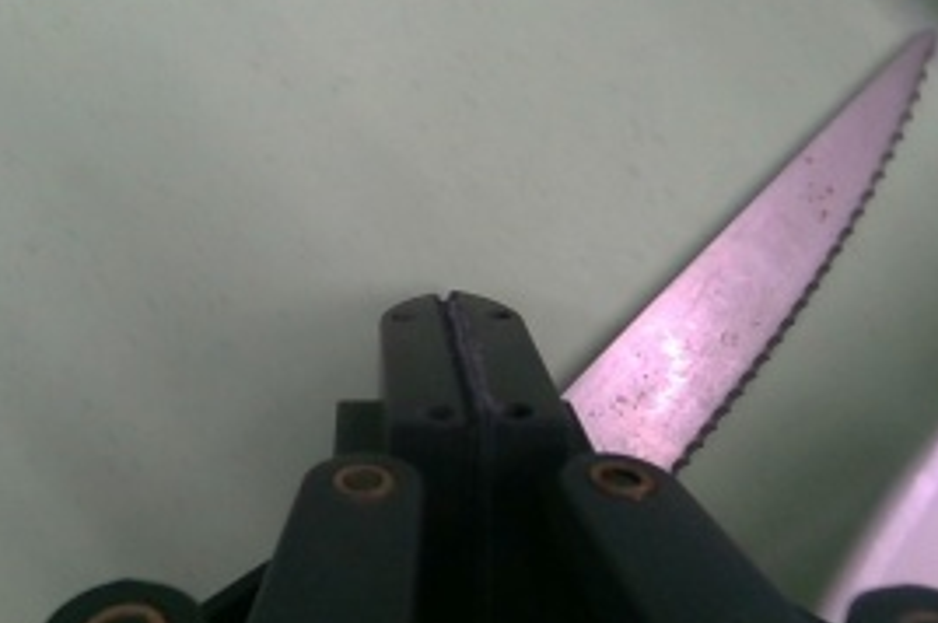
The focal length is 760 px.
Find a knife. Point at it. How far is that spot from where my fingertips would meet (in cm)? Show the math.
Where the fingertips would meet: pixel (433, 358), depth ≈ 11.2 cm
Knife: pixel (768, 278), depth ≈ 10.6 cm
Forward = object depth − fingertip depth = 10.6 − 11.2 = -0.6 cm
Right of the fingertips ≈ 4.6 cm
Down from the fingertips ≈ -1.2 cm
Distance = √(forward² + right² + down²) = √((-0.6)² + 4.6² + (-1.2)²) = 4.8 cm
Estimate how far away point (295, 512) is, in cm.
6.7
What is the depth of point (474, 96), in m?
0.11
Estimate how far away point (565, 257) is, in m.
0.11
